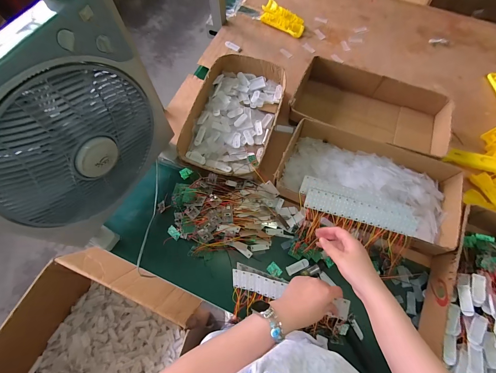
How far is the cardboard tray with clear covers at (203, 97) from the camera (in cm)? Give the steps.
Edges: (259, 58), (209, 170)
True size ≈ 35.3 cm
Size in the image = √((259 − 209)² + (170 − 58)²) = 123 px
Focal length ≈ 250 px
Distance from the camera = focal length × true size ÷ size in the image = 250 × 35.3 ÷ 123 = 71.7 cm
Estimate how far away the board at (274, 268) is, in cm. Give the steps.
Edges: (268, 265), (280, 276)
True size ≈ 4.0 cm
Size in the image = √((280 − 268)² + (276 − 265)²) = 16 px
Distance from the camera = focal length × true size ÷ size in the image = 250 × 4.0 ÷ 16 = 62.5 cm
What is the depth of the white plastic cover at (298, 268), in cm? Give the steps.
Edges: (287, 272), (308, 261)
True size ≈ 6.0 cm
Size in the image = √((308 − 287)² + (272 − 261)²) = 24 px
Distance from the camera = focal length × true size ÷ size in the image = 250 × 6.0 ÷ 24 = 62.5 cm
